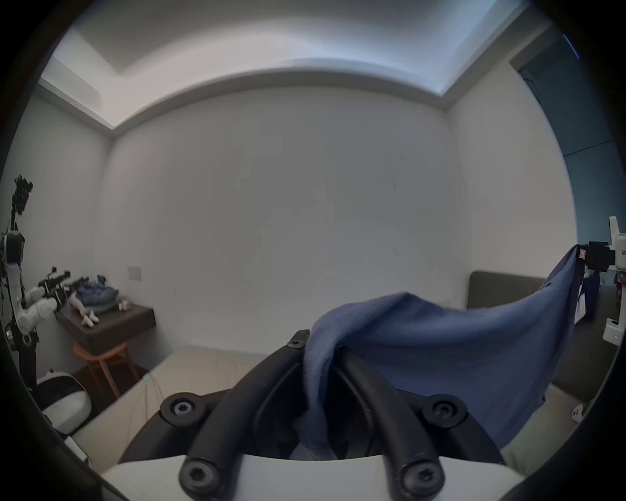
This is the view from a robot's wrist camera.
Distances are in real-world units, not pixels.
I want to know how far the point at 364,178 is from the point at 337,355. 1.066 m
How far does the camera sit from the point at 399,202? 1.006 m
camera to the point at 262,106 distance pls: 0.966 m
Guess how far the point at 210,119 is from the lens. 0.953 m
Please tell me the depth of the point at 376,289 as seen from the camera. 1.006 m
